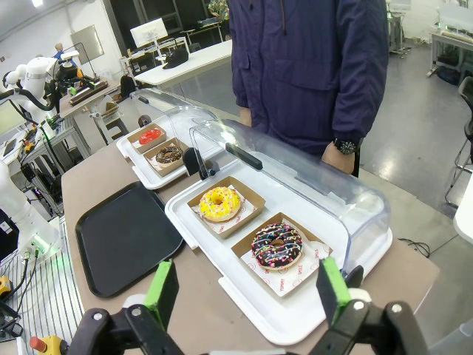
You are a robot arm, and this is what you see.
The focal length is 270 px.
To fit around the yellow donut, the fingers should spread 9.1 centimeters.
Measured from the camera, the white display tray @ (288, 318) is 39.0 centimeters away.
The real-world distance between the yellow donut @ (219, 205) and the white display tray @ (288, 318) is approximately 29.1 centimeters.
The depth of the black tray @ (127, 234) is 62.7 centimeters.
